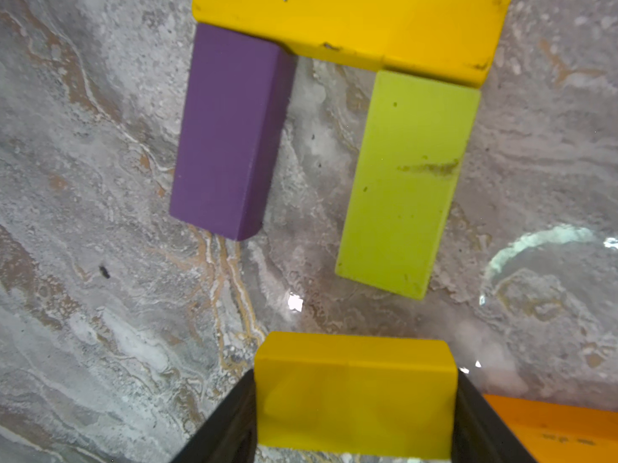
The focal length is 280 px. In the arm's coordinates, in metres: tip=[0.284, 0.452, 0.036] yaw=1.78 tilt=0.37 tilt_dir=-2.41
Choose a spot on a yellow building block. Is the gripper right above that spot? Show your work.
Yellow building block: pixel (354, 397)
Where the gripper would land: (351, 386)
Offset right in the picture ≈ 0.003 m
Offset up in the picture ≈ 0.004 m
Picture right, in the arm's axes = (cos(yaw), sin(yaw)) = (cos(1.78), sin(1.78)) = (-0.208, 0.978)
Picture up, in the arm's axes = (-sin(yaw), cos(yaw)) = (-0.978, -0.208)
Move = offset right · picture right + offset up · picture up = 0.003 · (-0.208, 0.978) + 0.004 · (-0.978, -0.208) = (-0.005, 0.002) m
Target = tip + move = (0.284, 0.452) + (-0.005, 0.002) = (0.279, 0.454) m
Length of the move = √((-0.005)² + 0.002²) = 0.005 m
Lined up (within 0.02 m)? 0.005 < 0.02, so yes
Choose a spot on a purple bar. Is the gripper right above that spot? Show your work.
Purple bar: pixel (230, 129)
Where the gripper would land: (351, 386)
Offset right in the picture ≈ -0.040 m
Offset up in the picture ≈ 0.079 m
Picture right, in the arm's axes = (cos(yaw), sin(yaw)) = (cos(1.78), sin(1.78)) = (-0.208, 0.978)
Picture up, in the arm's axes = (-sin(yaw), cos(yaw)) = (-0.978, -0.208)
Move = offset right · picture right + offset up · picture up = -0.040 · (-0.208, 0.978) + 0.079 · (-0.978, -0.208) = (-0.069, -0.056) m
Target = tip + move = (0.284, 0.452) + (-0.069, -0.056) = (0.215, 0.396) m
Length of the move = √((-0.069)² + (-0.056)²) = 0.089 m
Lined up (within 0.02 m)? 0.089 ≥ 0.02, so no
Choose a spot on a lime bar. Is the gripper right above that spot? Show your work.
Lime bar: pixel (405, 182)
Where the gripper would land: (351, 386)
Offset right in the picture ≈ 0.015 m
Offset up in the picture ≈ 0.063 m
Picture right, in the arm's axes = (cos(yaw), sin(yaw)) = (cos(1.78), sin(1.78)) = (-0.208, 0.978)
Picture up, in the arm's axes = (-sin(yaw), cos(yaw)) = (-0.978, -0.208)
Move = offset right · picture right + offset up · picture up = 0.015 · (-0.208, 0.978) + 0.063 · (-0.978, -0.208) = (-0.065, 0.002) m
Target = tip + move = (0.284, 0.452) + (-0.065, 0.002) = (0.219, 0.454) m
Length of the move = √((-0.065)² + 0.002²) = 0.065 m
Lined up (within 0.02 m)? 0.065 ≥ 0.02, so no
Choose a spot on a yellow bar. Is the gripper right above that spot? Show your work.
Yellow bar: pixel (352, 15)
Where the gripper would land: (351, 386)
Offset right in the picture ≈ 0.000 m
Offset up in the picture ≈ 0.106 m
Picture right, in the arm's axes = (cos(yaw), sin(yaw)) = (cos(1.78), sin(1.78)) = (-0.208, 0.978)
Picture up, in the arm's axes = (-sin(yaw), cos(yaw)) = (-0.978, -0.208)
Move = offset right · picture right + offset up · picture up = 0.000 · (-0.208, 0.978) + 0.106 · (-0.978, -0.208) = (-0.104, -0.022) m
Target = tip + move = (0.284, 0.452) + (-0.104, -0.022) = (0.180, 0.430) m
Length of the move = √((-0.104)² + (-0.022)²) = 0.106 m
Lined up (within 0.02 m)? 0.106 ≥ 0.02, so no
